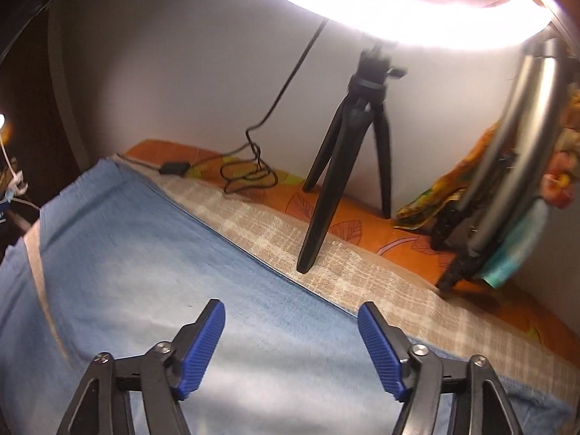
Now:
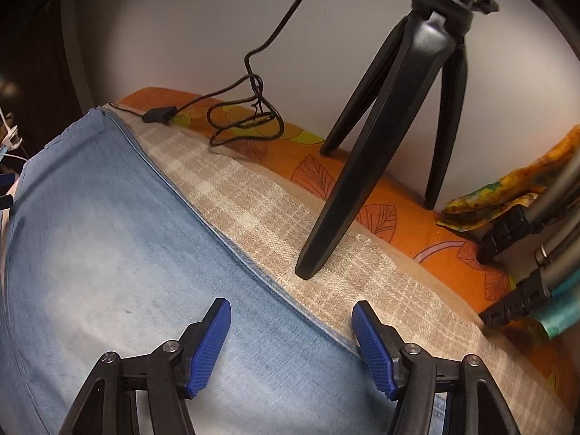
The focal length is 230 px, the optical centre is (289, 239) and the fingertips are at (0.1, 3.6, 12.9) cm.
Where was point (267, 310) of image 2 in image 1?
[283, 290]
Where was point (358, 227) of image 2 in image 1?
[333, 238]
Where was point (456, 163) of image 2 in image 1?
[399, 182]
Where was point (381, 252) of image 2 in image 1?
[350, 250]
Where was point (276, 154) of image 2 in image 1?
[273, 195]
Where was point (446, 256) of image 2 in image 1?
[402, 248]
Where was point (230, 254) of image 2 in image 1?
[256, 261]
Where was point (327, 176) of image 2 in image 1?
[309, 206]
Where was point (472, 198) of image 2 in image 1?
[414, 204]
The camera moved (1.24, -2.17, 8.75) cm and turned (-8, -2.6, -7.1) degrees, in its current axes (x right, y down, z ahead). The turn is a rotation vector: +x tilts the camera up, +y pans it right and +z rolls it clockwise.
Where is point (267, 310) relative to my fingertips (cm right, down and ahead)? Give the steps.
Match in image 1: (283, 290)
Lens distortion: small
With the camera's turn undone = (283, 290) rotated by (8, 2.6, 7.1) degrees = (289, 257)
Shift in y = 257 - 310 = -53 px
Pixels from centre = 257 - 239 = 18 px
Depth = (focal length · move down - pixels from centre · move ahead) / shift = (230 · (-2.17) - 18 · 8.75) / (-53) = (-499.1 - 157.5) / (-53) = -656.6 / (-53) = 12.4 cm
Right of the camera ≈ -1.3 cm
Down from the camera ≈ 4.0 cm
From the fingertips = (right, down, depth) - fingertips = (-1.3, 4.0, 12.4) - (0.1, 3.6, 12.9) = (-1.4, 0.4, -0.5) cm
Between the fingers? yes
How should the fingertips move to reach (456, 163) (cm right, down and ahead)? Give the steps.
Match in image 1: (399, 182)
Lens distortion: too large to triangulate
Estimated depth ≈ 16.1 cm
Right of the camera ≈ 15.3 cm
Down from the camera ≈ -7.0 cm
From the fingertips = (right, down, depth) - fingertips = (15.3, -7.0, 16.1) - (0.1, 3.6, 12.9) = (15.2, -10.6, 3.2) cm
Between the fingers? no
